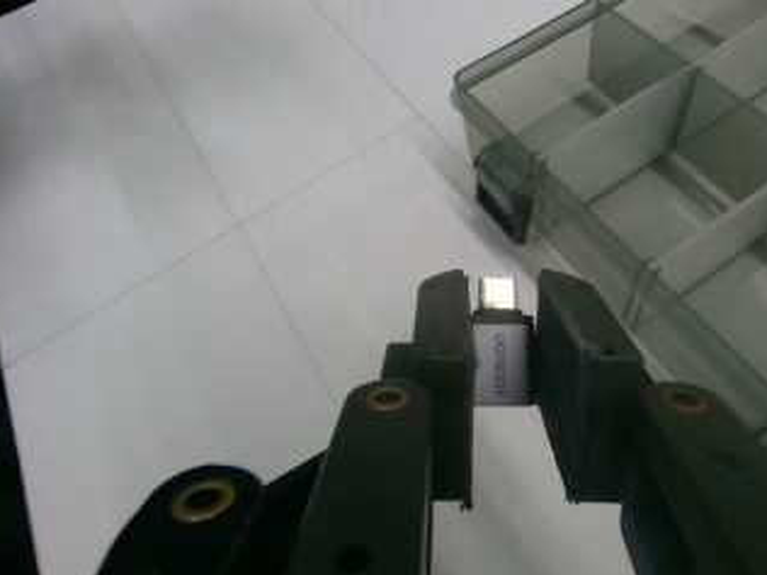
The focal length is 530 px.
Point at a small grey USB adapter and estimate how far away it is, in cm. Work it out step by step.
Location: (501, 326)
Edges: (502, 280), (502, 403)
Size in the image = 403 - 280 = 123 px
Real size ≈ 2.4 cm
Distance = focal length × real size / size in the image = 530 × 2.4 / 123 = 10.3 cm
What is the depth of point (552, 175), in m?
0.156
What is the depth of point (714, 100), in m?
0.170
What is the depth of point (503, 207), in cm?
18.1
